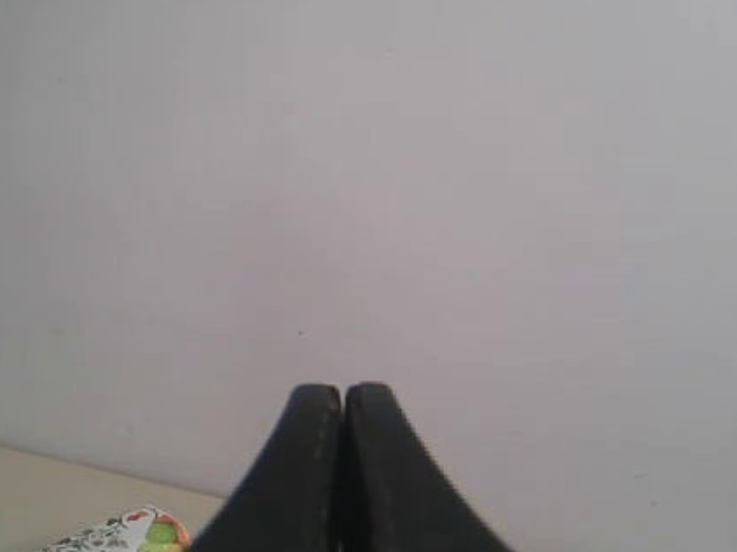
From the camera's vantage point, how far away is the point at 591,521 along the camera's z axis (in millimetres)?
715

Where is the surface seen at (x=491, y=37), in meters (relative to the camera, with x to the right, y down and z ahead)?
(0.090, -0.174, 0.623)

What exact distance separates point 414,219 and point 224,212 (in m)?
0.161

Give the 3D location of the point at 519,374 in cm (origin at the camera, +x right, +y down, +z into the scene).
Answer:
(11.9, 7.7, 69.4)

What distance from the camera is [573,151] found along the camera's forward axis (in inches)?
24.97

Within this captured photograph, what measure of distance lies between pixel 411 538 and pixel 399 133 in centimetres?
59.3

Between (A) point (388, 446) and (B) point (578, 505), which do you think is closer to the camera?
(A) point (388, 446)

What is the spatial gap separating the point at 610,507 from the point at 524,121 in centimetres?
31.4

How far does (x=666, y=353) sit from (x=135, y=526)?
406 mm

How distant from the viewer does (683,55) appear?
1.964ft

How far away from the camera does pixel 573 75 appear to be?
61.8 cm

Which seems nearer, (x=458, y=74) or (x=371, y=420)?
(x=371, y=420)

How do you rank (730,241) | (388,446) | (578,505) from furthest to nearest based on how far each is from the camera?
(578,505) > (730,241) > (388,446)

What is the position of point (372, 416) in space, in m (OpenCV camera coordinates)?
(0.000, 0.017, 0.107)

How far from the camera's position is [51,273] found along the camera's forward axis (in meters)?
0.765

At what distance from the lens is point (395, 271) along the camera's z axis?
69.2cm

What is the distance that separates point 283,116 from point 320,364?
210 mm

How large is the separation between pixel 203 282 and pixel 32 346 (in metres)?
0.187

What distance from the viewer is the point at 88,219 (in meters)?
0.742

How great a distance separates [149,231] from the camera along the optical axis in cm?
73.2

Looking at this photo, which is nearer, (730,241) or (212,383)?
(730,241)

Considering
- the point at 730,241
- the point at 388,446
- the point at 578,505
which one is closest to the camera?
the point at 388,446

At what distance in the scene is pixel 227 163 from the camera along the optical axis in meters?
0.697
